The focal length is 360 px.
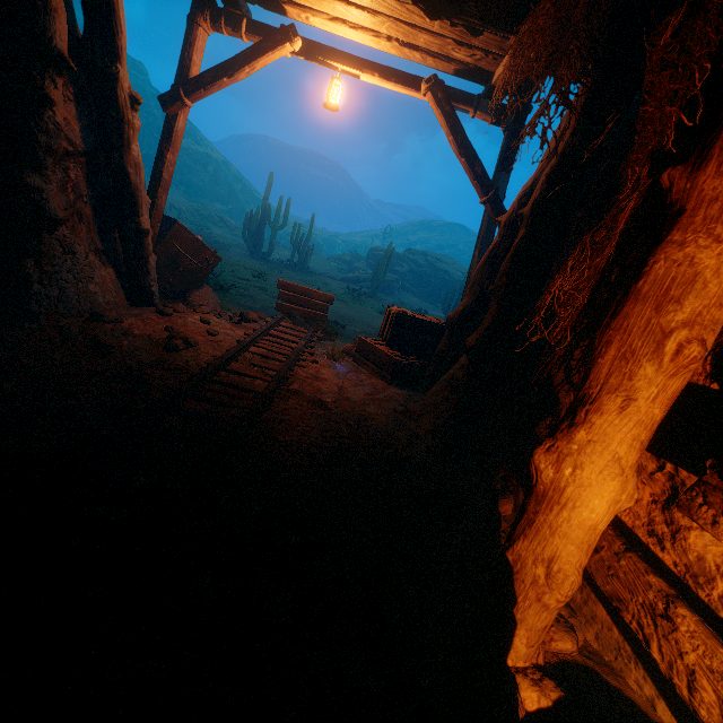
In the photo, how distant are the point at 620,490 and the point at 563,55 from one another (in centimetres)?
271

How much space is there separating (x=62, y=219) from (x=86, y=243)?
926mm

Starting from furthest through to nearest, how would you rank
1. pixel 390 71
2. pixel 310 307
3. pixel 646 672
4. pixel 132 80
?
pixel 132 80, pixel 310 307, pixel 390 71, pixel 646 672

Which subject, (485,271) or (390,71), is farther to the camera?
(390,71)

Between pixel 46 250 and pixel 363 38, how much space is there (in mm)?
4754

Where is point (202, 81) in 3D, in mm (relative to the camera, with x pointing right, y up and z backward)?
(-2231, 3931, -5082)

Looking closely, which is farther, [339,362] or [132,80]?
[132,80]

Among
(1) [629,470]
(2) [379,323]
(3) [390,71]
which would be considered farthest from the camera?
(2) [379,323]

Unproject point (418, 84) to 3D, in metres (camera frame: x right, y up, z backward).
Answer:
(0.82, 3.99, -5.21)

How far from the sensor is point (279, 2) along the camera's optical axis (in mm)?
4738

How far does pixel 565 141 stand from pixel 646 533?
3.06 meters

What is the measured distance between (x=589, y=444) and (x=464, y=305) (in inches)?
138

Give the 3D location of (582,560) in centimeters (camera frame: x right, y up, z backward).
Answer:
(105, -95, -172)

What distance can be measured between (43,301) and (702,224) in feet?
16.7

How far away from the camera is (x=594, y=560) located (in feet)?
5.84

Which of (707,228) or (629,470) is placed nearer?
(707,228)

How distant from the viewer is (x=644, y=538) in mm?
2076

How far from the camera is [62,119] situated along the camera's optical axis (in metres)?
3.25

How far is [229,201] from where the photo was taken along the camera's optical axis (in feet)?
165

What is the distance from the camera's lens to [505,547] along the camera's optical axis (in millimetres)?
1943

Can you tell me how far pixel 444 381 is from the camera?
480 cm

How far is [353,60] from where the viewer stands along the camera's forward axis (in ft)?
17.0

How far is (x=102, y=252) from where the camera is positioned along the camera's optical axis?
4.64 m
